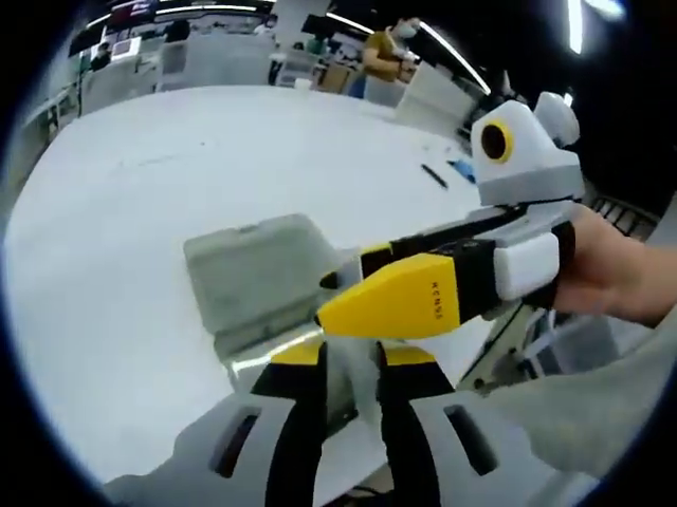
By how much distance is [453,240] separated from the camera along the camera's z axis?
0.14 metres

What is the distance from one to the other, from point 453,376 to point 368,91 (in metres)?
1.53

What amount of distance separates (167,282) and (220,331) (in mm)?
108

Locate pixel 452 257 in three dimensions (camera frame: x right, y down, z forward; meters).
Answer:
(0.033, 0.003, 0.066)

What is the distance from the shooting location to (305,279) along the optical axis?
26.0 centimetres

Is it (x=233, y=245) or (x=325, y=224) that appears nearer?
(x=233, y=245)

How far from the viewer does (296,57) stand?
2.05 m

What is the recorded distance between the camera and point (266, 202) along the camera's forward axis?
330mm

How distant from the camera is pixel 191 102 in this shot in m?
0.49

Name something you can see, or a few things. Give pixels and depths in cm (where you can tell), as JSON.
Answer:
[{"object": "dark pen", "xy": [435, 177], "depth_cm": 65.7}, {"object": "person", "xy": [383, 48]}, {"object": "white table", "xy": [128, 211]}]

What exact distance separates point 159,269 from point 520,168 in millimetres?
349

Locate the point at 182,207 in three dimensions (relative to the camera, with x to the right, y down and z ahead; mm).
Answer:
(-244, -57, 262)

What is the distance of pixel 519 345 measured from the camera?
4.422ft

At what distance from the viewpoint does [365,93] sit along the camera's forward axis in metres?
1.21

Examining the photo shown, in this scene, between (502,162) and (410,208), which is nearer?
(502,162)

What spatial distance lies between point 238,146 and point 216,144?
0.173 feet

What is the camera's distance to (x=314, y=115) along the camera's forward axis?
2.188 ft

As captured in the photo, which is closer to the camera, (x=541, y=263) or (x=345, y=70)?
(x=541, y=263)
